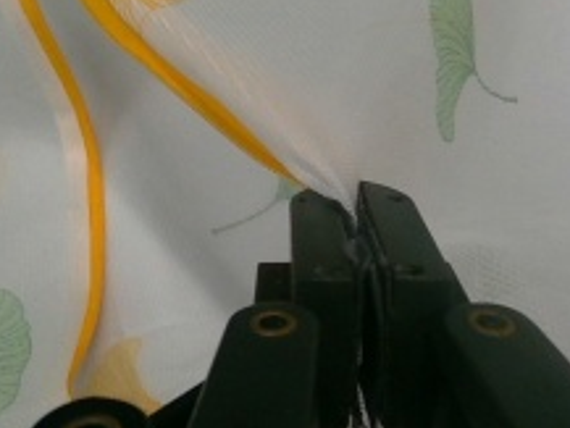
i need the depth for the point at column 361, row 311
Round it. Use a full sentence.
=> Measured from the camera, the point at column 361, row 311 is 9 centimeters away.
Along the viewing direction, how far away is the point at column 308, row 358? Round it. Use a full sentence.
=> Along the camera's viewing axis, the point at column 308, row 358 is 7 centimeters out.
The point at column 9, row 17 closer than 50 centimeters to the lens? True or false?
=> True.
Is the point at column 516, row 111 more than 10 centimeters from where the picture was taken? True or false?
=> True.
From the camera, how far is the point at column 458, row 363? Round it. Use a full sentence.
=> From the lens, the point at column 458, row 363 is about 7 centimeters away.
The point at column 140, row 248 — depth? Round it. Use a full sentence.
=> The point at column 140, row 248 appears at a camera distance of 23 centimeters.
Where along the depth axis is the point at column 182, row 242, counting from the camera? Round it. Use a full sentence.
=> The estimated depth of the point at column 182, row 242 from the camera is 23 centimeters.
